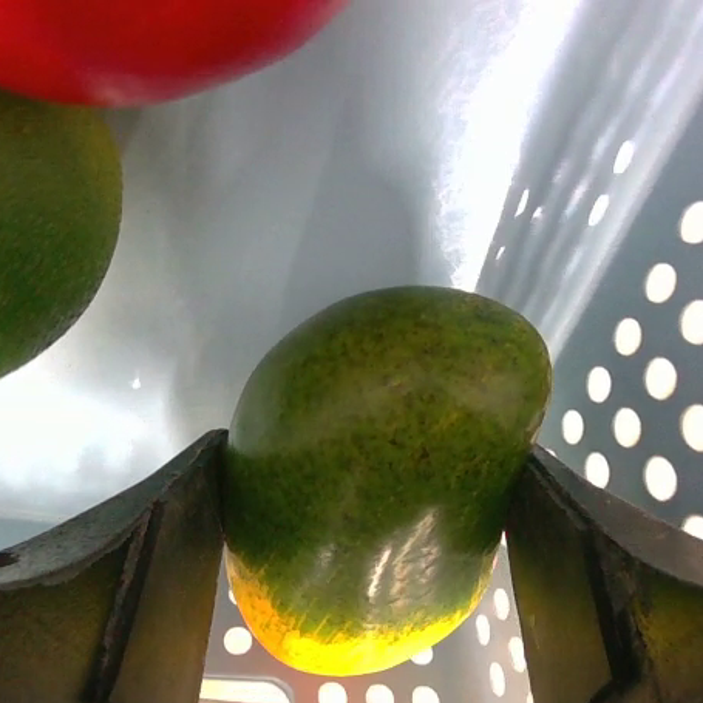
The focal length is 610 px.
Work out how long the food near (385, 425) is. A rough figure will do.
0.08m

